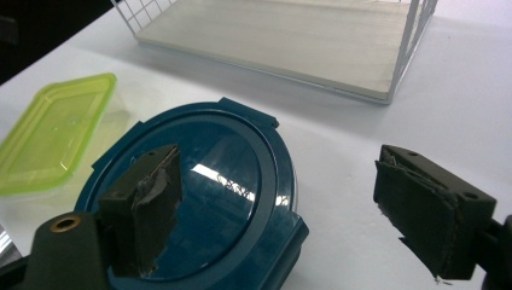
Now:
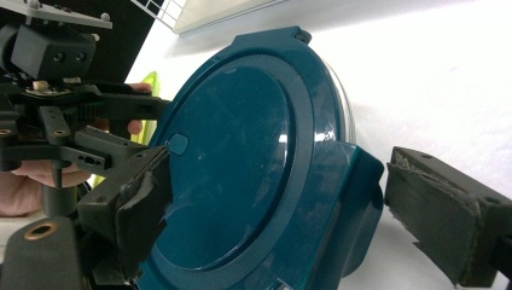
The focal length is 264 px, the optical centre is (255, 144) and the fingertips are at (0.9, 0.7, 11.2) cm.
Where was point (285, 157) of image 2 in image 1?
[249, 211]
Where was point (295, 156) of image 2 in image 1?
[257, 210]
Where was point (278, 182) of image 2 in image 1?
[241, 228]
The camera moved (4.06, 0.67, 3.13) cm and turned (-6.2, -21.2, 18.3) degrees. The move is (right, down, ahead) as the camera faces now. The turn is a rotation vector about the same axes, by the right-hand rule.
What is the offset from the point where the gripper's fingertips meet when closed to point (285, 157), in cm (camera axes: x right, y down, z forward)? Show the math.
Same point in image 1: (249, 211)
Lens distortion: small
Corrected for the turn = (249, 211) rotated by (6.2, 21.2, -18.3) degrees = (367, 168)
Disparity in x = 367 − 285 = 82 px
Pixels from centre = 367 − 255 = 112 px
Depth = (focal length × move right − pixels from centre × move ahead) ÷ disparity = (264 × 4.06 − 112 × 3.13) ÷ 82 = (1071.84 − 350.56) ÷ 82 = 721.28 ÷ 82 = 8.8 cm
Right of the camera = (x − centre x) × depth ÷ focal length = (285 − 255) × 8.8 ÷ 264 = 1.0 cm
Down from the camera = (y − centre y) × depth ÷ focal length = (157 − 144) × 8.8 ÷ 264 = 0.4 cm
From the fingertips = (right, down, depth) − fingertips = (1.0, 0.4, 8.8) − (0.9, 0.7, 11.2) = (0.1, -0.3, -2.4) cm
Between the fingers? yes
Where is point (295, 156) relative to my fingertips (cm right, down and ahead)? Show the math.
Same point in image 1: (257, 210)
Lens distortion: small
Corrected for the turn = (257, 210) rotated by (6.2, 21.2, -18.3) degrees = (375, 164)
Disparity in x = 375 − 295 = 80 px
Pixels from centre = 375 − 255 = 120 px
Depth = (focal length × move right − pixels from centre × move ahead) ÷ disparity = (264 × 4.06 − 120 × 3.13) ÷ 80 = (1071.84 − 375.6) ÷ 80 = 696.24 ÷ 80 = 8.7 cm
Right of the camera = (x − centre x) × depth ÷ focal length = (295 − 255) × 8.7 ÷ 264 = 1.3 cm
Down from the camera = (y − centre y) × depth ÷ focal length = (156 − 144) × 8.7 ÷ 264 = 0.4 cm
From the fingertips = (right, down, depth) − fingertips = (1.3, 0.4, 8.7) − (0.9, 0.7, 11.2) = (0.4, -0.3, -2.5) cm
Between the fingers? maybe
